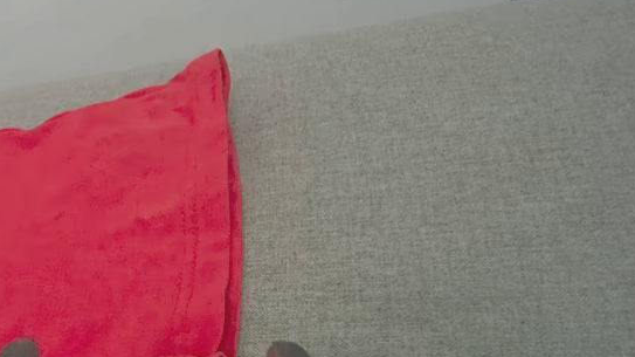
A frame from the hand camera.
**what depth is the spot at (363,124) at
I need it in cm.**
26.5 centimetres.

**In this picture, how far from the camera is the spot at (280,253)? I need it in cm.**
21.6 centimetres.

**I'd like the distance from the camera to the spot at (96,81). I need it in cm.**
31.6 centimetres.

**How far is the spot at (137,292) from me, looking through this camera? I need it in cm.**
19.9 centimetres.

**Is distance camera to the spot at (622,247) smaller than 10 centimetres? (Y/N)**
N.

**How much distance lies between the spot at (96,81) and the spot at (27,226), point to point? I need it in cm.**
11.9 centimetres.

